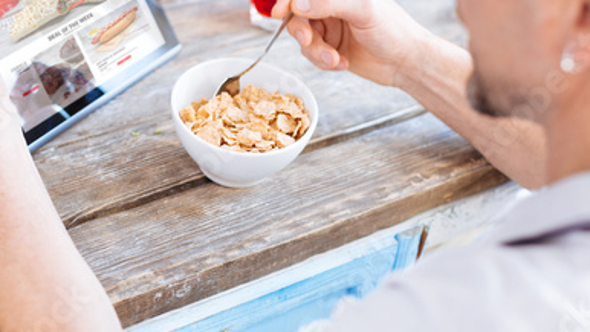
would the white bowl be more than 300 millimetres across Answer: No
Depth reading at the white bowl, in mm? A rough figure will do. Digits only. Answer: 925
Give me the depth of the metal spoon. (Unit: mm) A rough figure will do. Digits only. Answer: 1015
